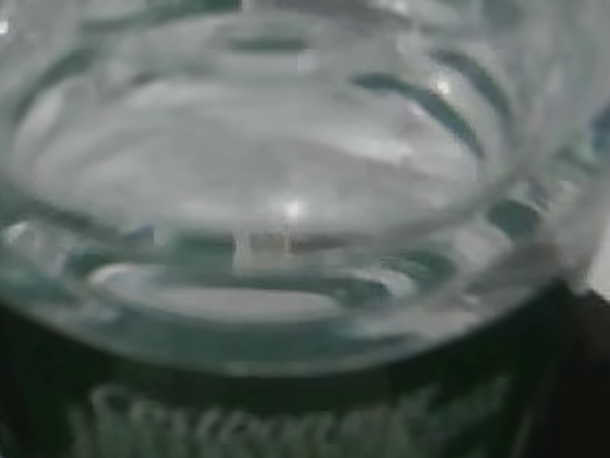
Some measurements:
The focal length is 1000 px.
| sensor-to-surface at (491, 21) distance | 9.2 inches. |
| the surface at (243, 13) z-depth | 9.1 inches. |
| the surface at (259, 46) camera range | 8.8 inches. |
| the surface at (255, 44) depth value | 8.8 inches. |
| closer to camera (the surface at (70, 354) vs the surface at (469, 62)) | The surface at (70, 354). |
